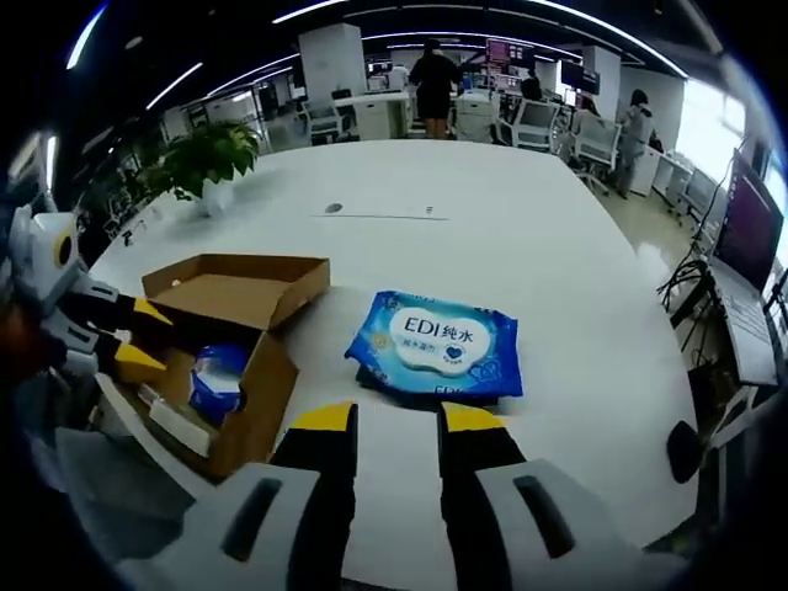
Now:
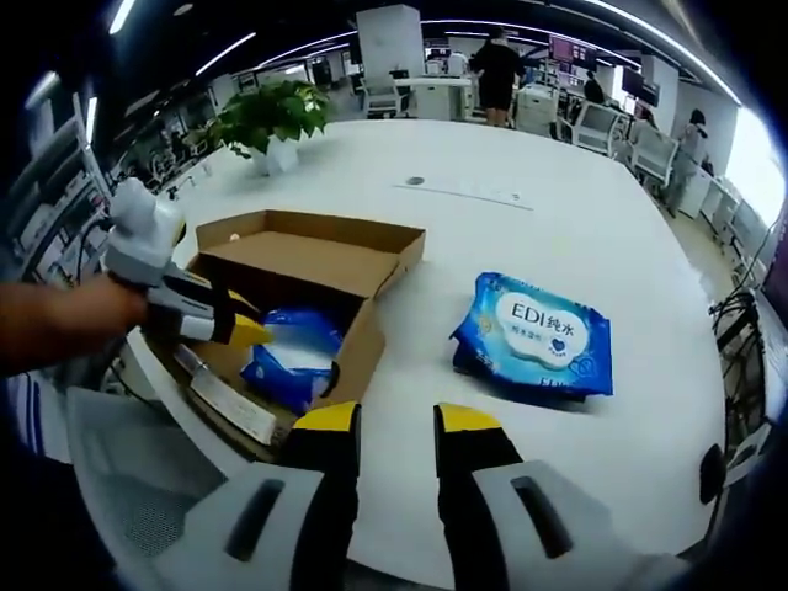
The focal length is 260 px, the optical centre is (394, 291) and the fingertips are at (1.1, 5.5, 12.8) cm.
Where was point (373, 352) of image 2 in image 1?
[283, 375]
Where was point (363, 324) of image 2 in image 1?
[263, 353]
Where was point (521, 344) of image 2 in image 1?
[412, 356]
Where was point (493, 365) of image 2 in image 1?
[386, 378]
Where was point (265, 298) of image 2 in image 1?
[201, 336]
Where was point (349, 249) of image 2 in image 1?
[261, 284]
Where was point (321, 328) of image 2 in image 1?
[239, 358]
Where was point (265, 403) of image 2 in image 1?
[204, 424]
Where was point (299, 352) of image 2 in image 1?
[226, 379]
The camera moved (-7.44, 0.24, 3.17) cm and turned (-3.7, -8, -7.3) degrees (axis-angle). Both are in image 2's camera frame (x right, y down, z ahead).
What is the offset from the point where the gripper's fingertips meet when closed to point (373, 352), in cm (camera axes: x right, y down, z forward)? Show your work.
In image 1: (283, 375)
Lens distortion: too large to triangulate
Depth ~ 24.6 cm
Right of the camera ~ -2.1 cm
Down from the camera ~ 6.0 cm
From the fingertips = (right, down, depth) - fingertips = (-2.1, 6.0, 24.6) - (1.1, 5.5, 12.8) = (-3.2, 0.5, 11.8) cm
Between the fingers? no
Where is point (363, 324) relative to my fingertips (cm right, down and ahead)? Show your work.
In image 1: (263, 353)
Lens distortion: too large to triangulate
Depth ~ 20.9 cm
Right of the camera = (x - centre x) * depth / focal length = (363 - 394) * 20.9 / 260 = -2.5 cm
Down from the camera = (y - centre y) * depth / focal length = (324 - 291) * 20.9 / 260 = 2.7 cm
From the fingertips = (right, down, depth) - fingertips = (-2.5, 2.7, 20.9) - (1.1, 5.5, 12.8) = (-3.6, -2.8, 8.1) cm
Between the fingers? no
